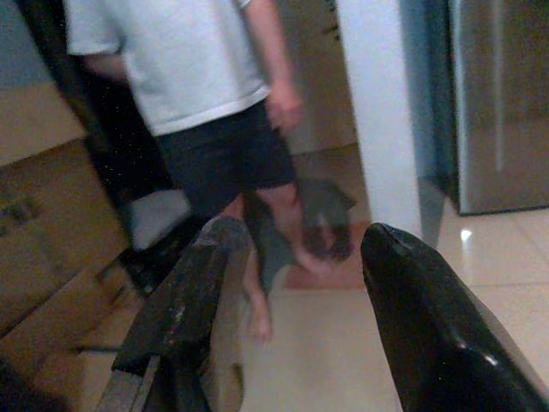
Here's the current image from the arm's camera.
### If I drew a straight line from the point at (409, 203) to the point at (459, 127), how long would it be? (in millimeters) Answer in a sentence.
A straight line from the point at (409, 203) to the point at (459, 127) would be 437 millimeters long.

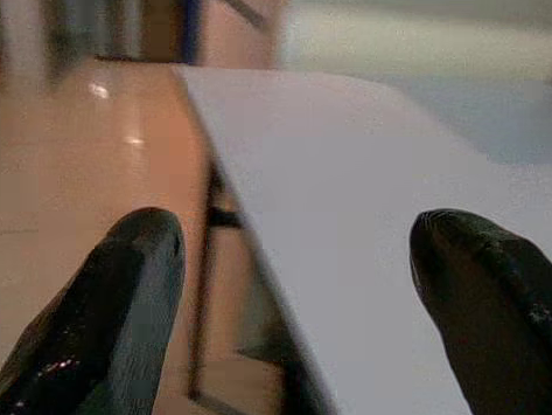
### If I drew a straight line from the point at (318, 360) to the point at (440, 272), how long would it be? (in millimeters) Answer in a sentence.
A straight line from the point at (318, 360) to the point at (440, 272) would be 192 millimeters long.

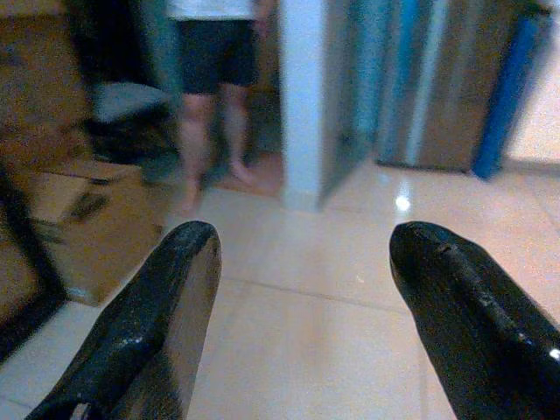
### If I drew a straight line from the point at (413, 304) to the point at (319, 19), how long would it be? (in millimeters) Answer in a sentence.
A straight line from the point at (413, 304) to the point at (319, 19) would be 1185 millimeters long.

